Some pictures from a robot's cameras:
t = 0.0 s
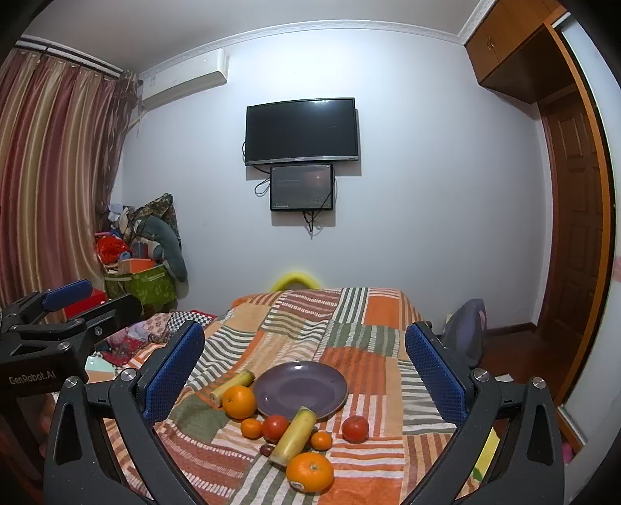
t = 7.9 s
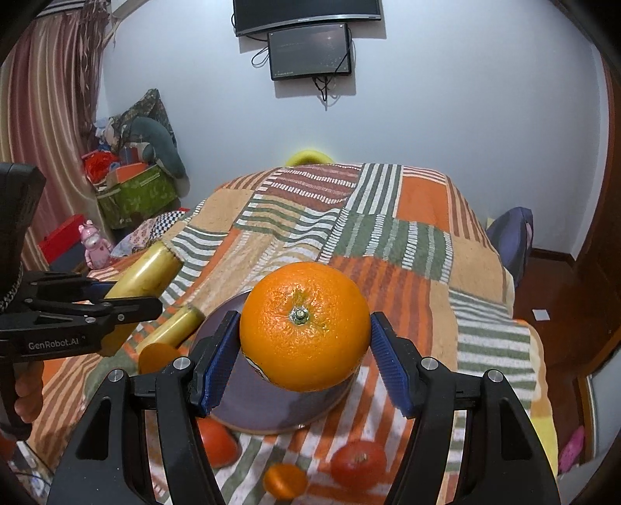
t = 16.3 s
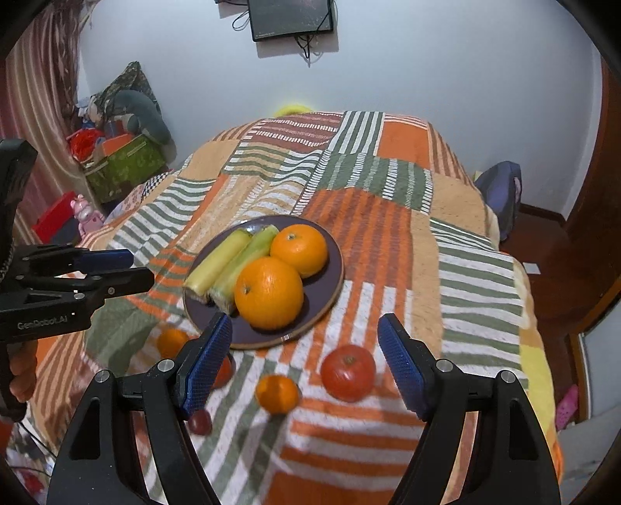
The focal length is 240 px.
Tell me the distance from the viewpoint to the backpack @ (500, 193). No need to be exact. 3 feet
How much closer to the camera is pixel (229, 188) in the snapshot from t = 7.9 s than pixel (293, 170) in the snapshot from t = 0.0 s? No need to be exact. 3 feet
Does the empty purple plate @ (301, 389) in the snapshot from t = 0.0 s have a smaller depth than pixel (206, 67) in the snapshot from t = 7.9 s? yes
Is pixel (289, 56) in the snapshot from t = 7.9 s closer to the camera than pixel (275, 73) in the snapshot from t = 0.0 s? yes
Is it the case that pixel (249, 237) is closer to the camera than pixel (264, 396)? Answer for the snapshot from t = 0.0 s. no
